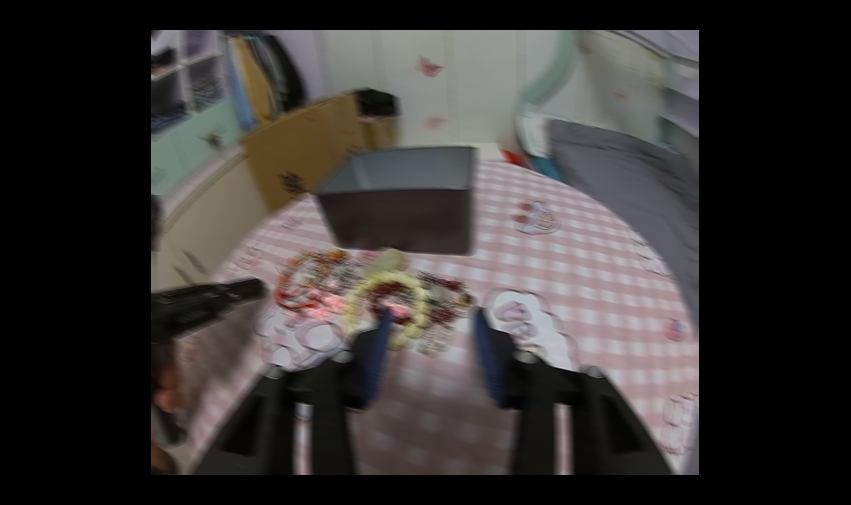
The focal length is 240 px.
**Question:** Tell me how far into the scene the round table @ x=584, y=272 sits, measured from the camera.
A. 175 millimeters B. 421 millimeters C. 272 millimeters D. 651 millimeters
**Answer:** A.

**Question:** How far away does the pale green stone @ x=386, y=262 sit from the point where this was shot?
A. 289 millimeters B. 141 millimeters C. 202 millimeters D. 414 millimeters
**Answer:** C.

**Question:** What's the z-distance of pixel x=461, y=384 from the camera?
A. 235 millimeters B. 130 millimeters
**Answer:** B.

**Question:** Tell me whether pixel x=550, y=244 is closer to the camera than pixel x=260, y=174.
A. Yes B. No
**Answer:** A.

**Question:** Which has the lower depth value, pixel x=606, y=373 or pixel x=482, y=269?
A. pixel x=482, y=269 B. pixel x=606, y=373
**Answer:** B.

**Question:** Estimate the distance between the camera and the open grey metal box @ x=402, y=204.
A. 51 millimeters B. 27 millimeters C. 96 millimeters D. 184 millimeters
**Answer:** D.

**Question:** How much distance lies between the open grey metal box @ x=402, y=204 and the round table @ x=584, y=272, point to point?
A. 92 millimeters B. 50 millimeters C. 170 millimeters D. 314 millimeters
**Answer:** C.

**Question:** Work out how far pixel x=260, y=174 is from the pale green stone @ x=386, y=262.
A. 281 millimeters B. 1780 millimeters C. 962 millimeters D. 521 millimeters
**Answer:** C.

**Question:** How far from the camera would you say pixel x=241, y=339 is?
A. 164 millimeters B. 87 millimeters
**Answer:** A.

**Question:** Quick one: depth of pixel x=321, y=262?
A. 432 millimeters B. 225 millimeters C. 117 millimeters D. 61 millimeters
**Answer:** B.

